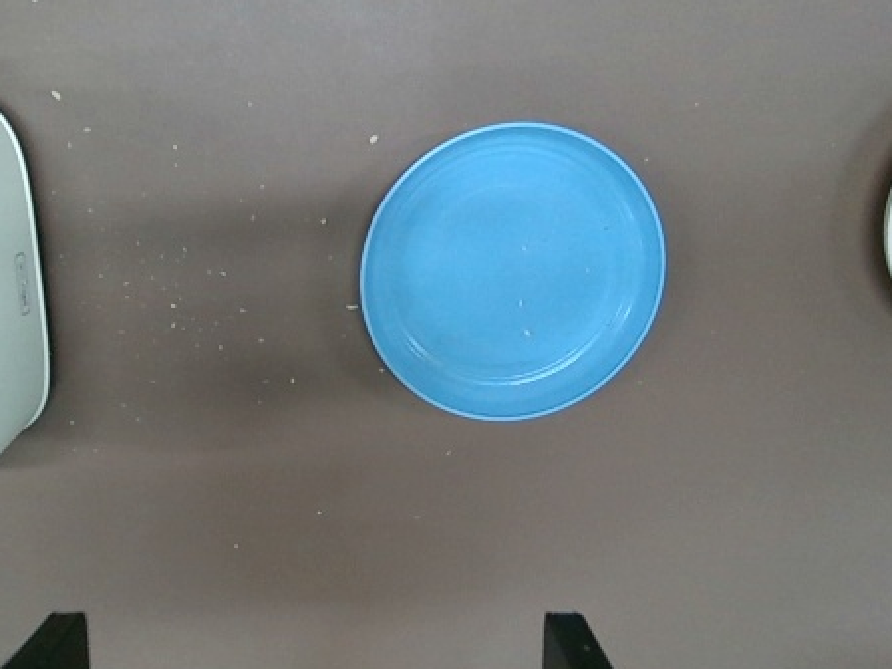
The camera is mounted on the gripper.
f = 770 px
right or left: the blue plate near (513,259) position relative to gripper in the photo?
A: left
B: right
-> B
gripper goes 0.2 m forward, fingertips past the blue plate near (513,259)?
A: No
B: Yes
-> A
